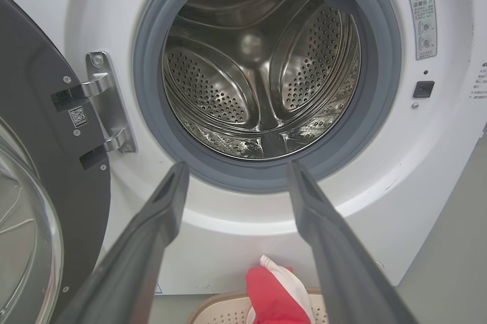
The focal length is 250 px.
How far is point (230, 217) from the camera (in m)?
0.45
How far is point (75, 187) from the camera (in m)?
0.28
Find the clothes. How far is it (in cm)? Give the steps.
Position in the image: (277, 307)
Opposite edges: (250, 298), (310, 298)
Span in pixels = 310 - 250 = 60 px
Physical span: about 10.6 cm
Distance = focal length * physical span / span in pixels = 250 * 10.6 / 60 = 44.2 cm
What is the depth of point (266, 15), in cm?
60.9
